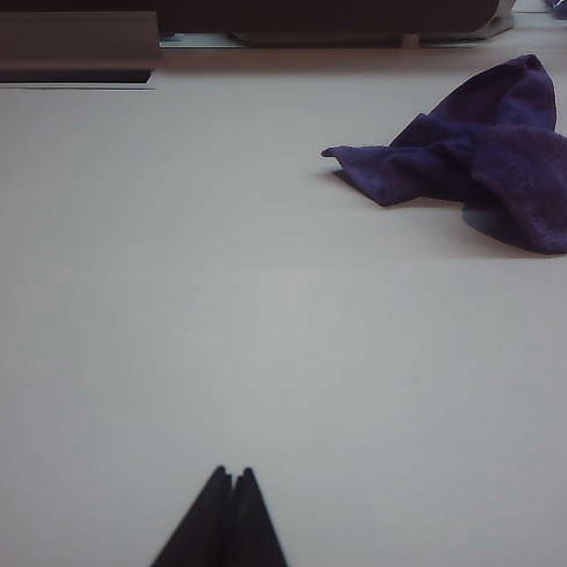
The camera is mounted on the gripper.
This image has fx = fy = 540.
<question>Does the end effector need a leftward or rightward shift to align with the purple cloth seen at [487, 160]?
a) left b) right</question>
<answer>b</answer>
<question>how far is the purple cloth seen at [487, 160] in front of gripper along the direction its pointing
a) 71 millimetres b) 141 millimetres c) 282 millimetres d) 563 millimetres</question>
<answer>c</answer>
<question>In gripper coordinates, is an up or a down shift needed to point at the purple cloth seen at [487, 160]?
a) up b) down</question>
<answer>b</answer>
